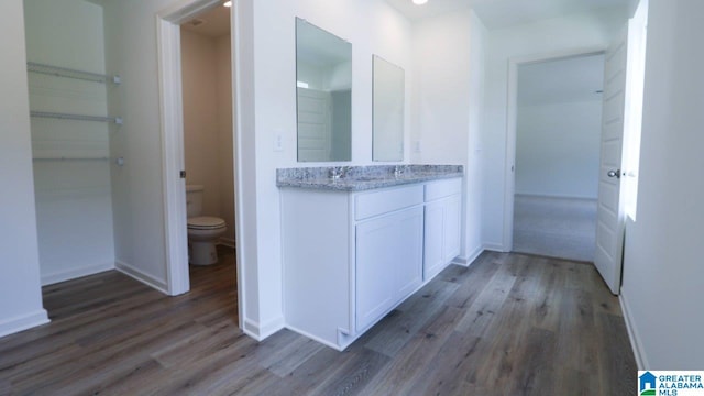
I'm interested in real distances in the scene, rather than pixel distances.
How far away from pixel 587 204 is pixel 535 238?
4.80 metres

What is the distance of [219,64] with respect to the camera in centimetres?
397

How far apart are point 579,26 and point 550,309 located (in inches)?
107

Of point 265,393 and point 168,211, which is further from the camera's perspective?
point 168,211

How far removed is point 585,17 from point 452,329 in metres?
3.23

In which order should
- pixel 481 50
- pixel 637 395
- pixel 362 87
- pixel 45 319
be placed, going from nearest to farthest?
pixel 637 395
pixel 45 319
pixel 362 87
pixel 481 50

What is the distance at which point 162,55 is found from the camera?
2475mm

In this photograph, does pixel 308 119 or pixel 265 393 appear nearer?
pixel 265 393

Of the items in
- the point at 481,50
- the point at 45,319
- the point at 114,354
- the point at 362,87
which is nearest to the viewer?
the point at 114,354

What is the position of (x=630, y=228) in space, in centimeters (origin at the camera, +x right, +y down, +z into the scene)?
(190, 21, 239)

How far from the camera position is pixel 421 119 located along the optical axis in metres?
3.63

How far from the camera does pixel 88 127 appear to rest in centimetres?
303

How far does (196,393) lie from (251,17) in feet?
6.13

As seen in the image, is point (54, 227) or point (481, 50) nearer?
point (54, 227)

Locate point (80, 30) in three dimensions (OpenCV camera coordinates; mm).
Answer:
(-2267, -1403, 2938)

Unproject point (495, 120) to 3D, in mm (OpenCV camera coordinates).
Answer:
(1581, -854, 3869)

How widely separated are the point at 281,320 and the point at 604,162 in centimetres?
304

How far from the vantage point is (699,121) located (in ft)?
3.65

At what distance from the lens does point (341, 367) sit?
175 centimetres

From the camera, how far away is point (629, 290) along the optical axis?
227cm

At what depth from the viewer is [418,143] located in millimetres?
3656

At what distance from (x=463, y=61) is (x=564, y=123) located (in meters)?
7.47

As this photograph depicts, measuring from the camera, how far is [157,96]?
8.40ft
